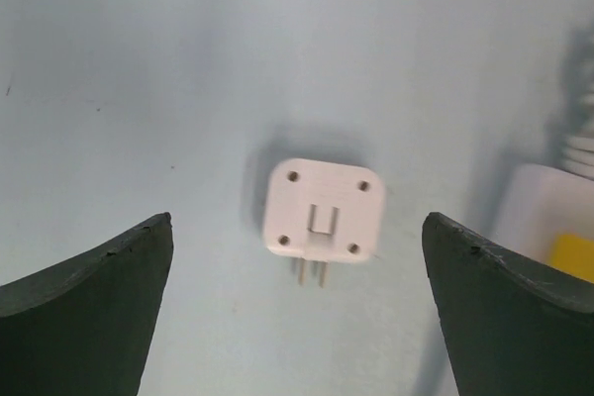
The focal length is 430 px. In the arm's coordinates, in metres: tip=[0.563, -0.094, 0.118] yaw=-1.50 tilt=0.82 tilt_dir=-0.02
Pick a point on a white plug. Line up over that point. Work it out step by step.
White plug: pixel (325, 201)
Going straight down, the gripper lands at: (282, 198)
Gap right in the picture ≈ 0.024 m
Gap up in the picture ≈ -0.002 m
Picture right, in the arm's axes = (cos(yaw), sin(yaw)) = (cos(-1.50), sin(-1.50)) = (0.071, -0.997)
Picture up, in the arm's axes = (-sin(yaw), cos(yaw)) = (0.997, 0.071)
Move = gap right · picture right + gap up · picture up = 0.024 · (0.071, -0.997) + (-0.002) · (0.997, 0.071) = (0.000, -0.024) m
New position = tip + move = (0.563, -0.094) + (0.000, -0.024) = (0.563, -0.118) m
Length of the move = √(0.000² + (-0.024)²) = 0.024 m
Lined up to begin with (within 0.02 m)? 0.024 ≥ 0.02, so no
